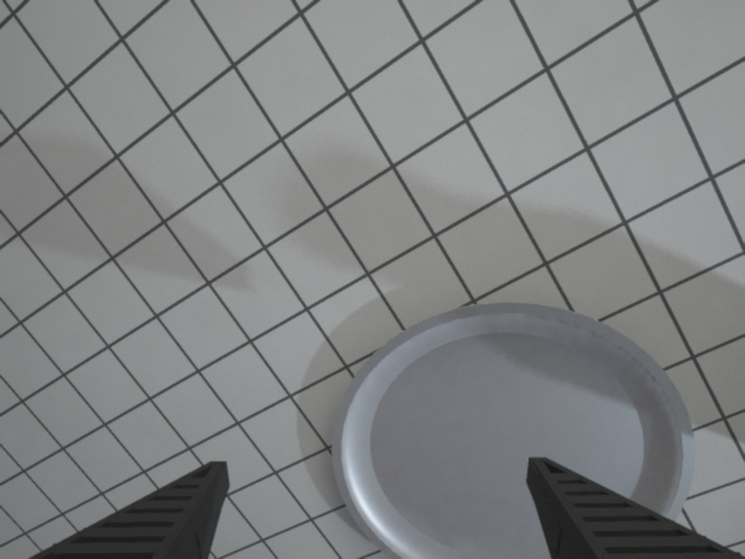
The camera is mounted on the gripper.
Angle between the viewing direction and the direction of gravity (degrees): 20
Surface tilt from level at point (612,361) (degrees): 22
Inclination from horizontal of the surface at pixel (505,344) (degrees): 0
